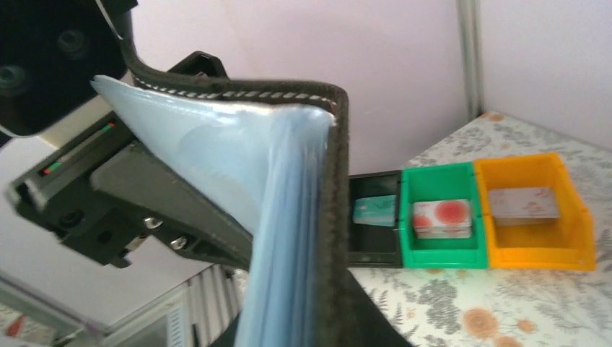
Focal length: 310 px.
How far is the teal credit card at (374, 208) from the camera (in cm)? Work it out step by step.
Real size ≈ 6.2 cm
Edges: (374, 196), (374, 225)
Size in the image = 225 − 196 = 29 px
Distance = focal length × real size / size in the image = 310 × 6.2 / 29 = 66.3 cm
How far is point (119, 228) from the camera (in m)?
0.139
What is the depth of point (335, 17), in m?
0.548
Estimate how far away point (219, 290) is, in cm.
64.8
